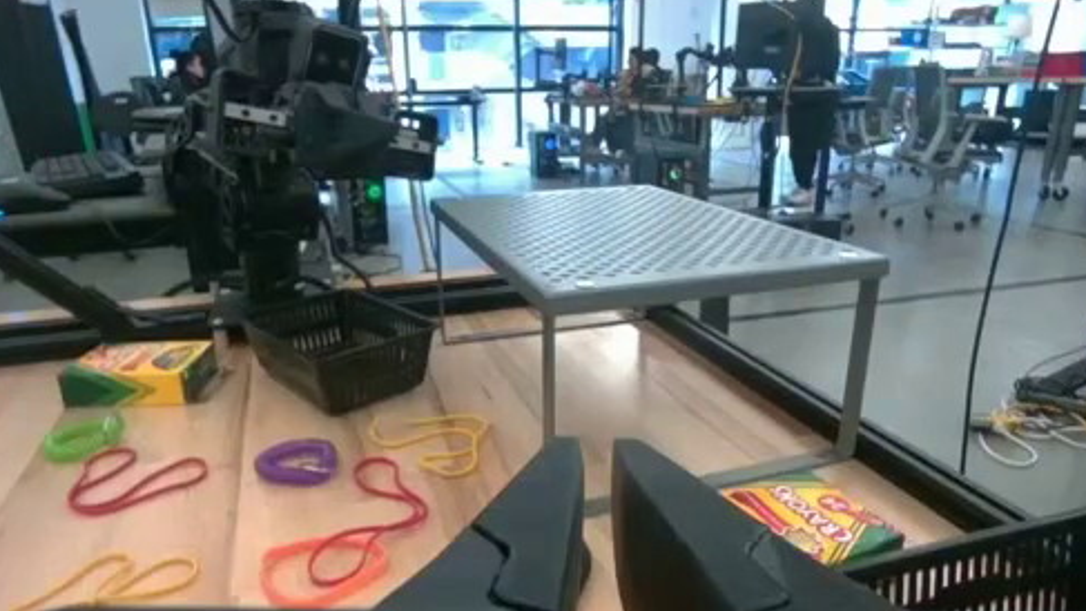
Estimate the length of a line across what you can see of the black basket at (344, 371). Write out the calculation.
Real size ≈ 14.6 cm
Edges: (264, 367), (431, 333)
Apparent size = √((431 - 264)² + (367 - 333)²) = 170 px
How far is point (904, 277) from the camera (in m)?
3.69
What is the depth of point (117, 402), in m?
0.57
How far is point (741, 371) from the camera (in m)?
0.60
